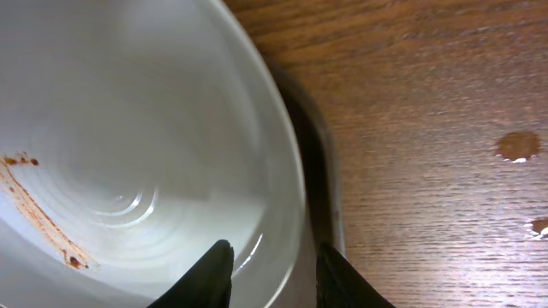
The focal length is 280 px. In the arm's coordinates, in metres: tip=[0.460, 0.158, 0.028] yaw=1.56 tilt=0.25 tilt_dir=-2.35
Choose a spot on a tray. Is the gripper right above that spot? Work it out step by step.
Tray: at (321, 197)
Going straight down, the gripper lands at: (282, 217)
Offset right in the image ≈ 0.016 m
Offset up in the image ≈ 0.010 m
Image right, in the arm's axes = (cos(yaw), sin(yaw)) = (cos(1.56), sin(1.56)) = (0.011, 1.000)
Image up, in the arm's axes = (-sin(yaw), cos(yaw)) = (-1.000, 0.011)
Move = offset right × image right + offset up × image up = 0.016 × (0.011, 1.000) + 0.010 × (-1.000, 0.011) = (-0.010, 0.016) m
New position = tip + move = (0.460, 0.158) + (-0.010, 0.016) = (0.450, 0.174) m
Length of the move = √((-0.010)² + 0.016²) = 0.019 m
Lined up (within 0.02 m)? 0.019 < 0.02, so yes
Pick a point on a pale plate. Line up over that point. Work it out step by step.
Pale plate: at (129, 145)
Going straight down, the gripper lands at: (282, 217)
Offset right in the image ≈ -0.073 m
Offset up in the image ≈ 0.027 m
Image right, in the arm's axes = (cos(yaw), sin(yaw)) = (cos(1.56), sin(1.56)) = (0.011, 1.000)
Image up, in the arm's axes = (-sin(yaw), cos(yaw)) = (-1.000, 0.011)
Move = offset right × image right + offset up × image up = -0.073 × (0.011, 1.000) + 0.027 × (-1.000, 0.011) = (-0.028, -0.073) m
New position = tip + move = (0.460, 0.158) + (-0.028, -0.073) = (0.432, 0.085) m
Length of the move = √((-0.028)² + (-0.073)²) = 0.078 m
Lined up before the move (within 0.02 m)? 0.078 ≥ 0.02, so no
